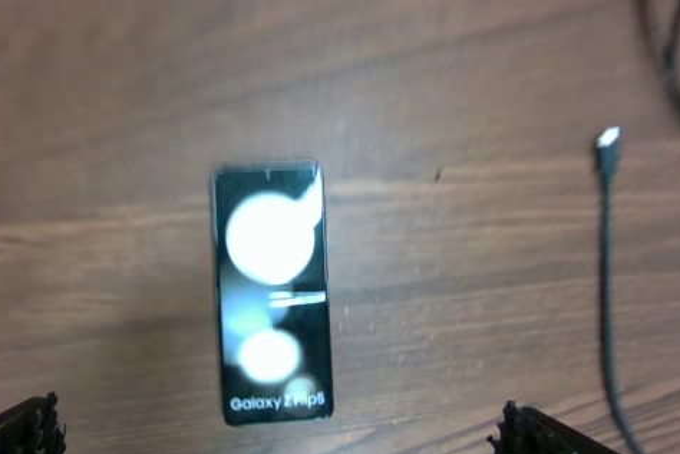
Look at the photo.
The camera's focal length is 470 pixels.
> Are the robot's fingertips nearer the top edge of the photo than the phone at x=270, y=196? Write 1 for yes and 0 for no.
0
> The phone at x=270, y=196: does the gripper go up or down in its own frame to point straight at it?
down
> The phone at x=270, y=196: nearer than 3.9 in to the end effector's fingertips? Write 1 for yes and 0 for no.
0
